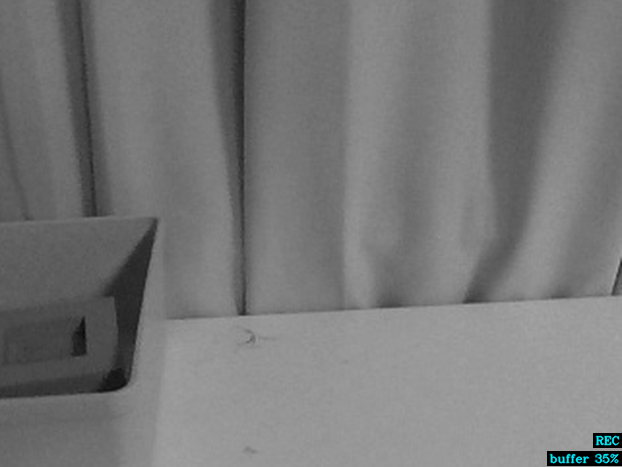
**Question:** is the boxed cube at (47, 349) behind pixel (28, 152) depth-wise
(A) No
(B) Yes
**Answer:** (A) No

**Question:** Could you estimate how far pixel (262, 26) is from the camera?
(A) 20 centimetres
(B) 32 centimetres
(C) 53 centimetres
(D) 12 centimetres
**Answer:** (C) 53 centimetres

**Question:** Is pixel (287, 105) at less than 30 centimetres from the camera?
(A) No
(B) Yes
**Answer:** (A) No

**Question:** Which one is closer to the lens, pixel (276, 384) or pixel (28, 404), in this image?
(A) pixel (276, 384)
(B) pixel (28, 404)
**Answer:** (B) pixel (28, 404)

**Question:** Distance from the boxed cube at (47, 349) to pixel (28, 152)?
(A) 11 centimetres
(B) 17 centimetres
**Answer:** (B) 17 centimetres

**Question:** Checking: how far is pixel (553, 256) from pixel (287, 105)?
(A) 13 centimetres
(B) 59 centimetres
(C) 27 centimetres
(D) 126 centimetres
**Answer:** (C) 27 centimetres

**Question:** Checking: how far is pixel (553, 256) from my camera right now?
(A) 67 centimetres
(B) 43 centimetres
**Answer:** (A) 67 centimetres

